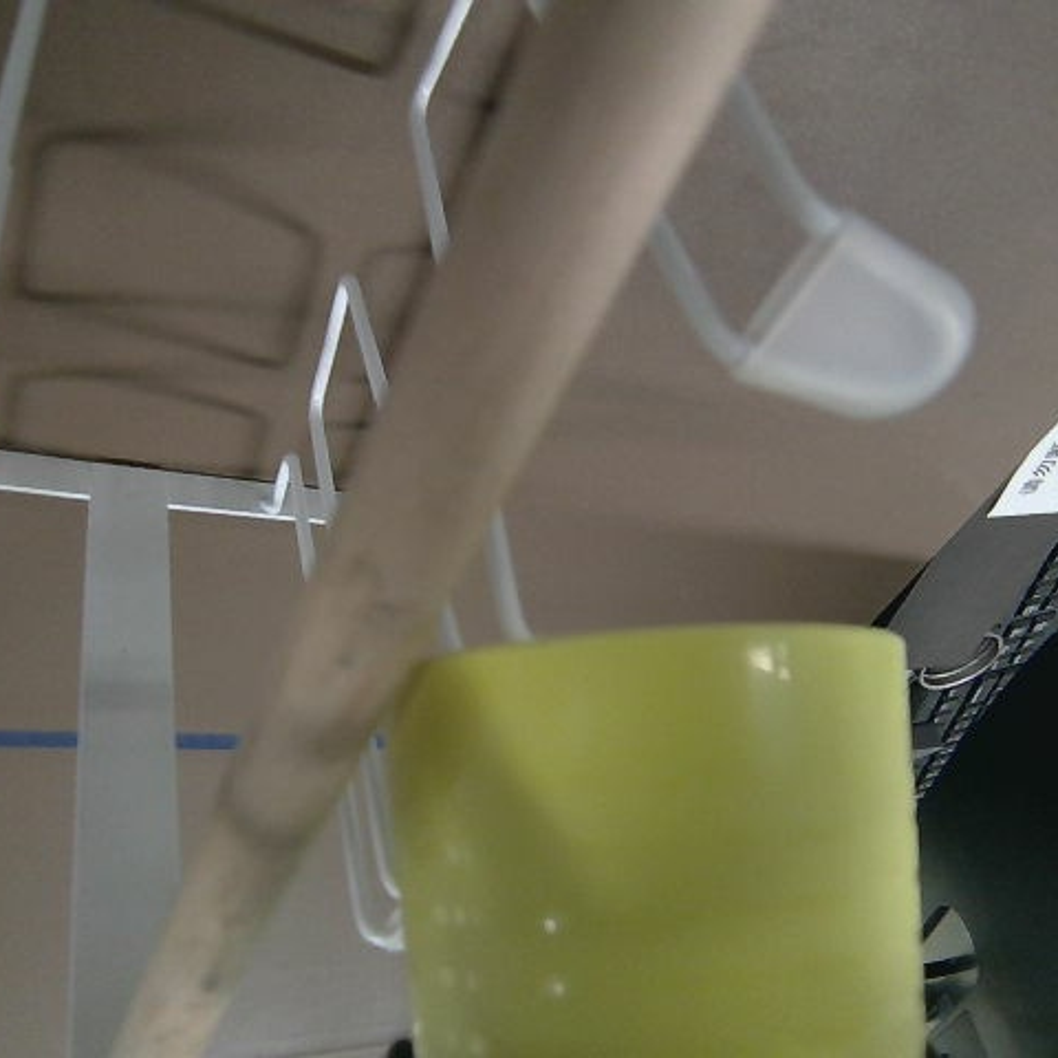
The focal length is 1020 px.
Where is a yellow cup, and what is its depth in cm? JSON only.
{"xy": [655, 847], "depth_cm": 10.2}
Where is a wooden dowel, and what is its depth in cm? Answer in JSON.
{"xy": [618, 87], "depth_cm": 6.4}
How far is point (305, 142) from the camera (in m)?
0.24
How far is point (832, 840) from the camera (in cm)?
10.7
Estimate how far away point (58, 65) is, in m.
0.21
